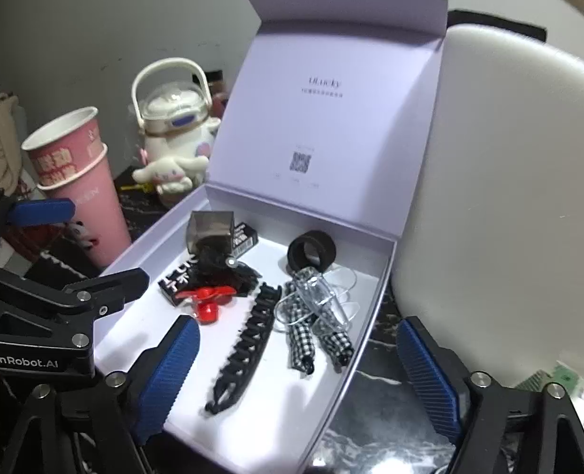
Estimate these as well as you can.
The actual distance between point 91,222 and point 132,398 is close to 25.3 centimeters.
Checking point 291,357 against point 179,259, the farther from the camera turns out to be point 179,259.
The distance from the camera to point 91,222 comes out to 25.0 centimeters.
From where the picture was taken, point 201,134 is about 31.2 centimeters away.
Point 542,172 appears at a camera distance of 11.7 centimeters.
Point 267,403 is at a depth of 20.2 centimeters.
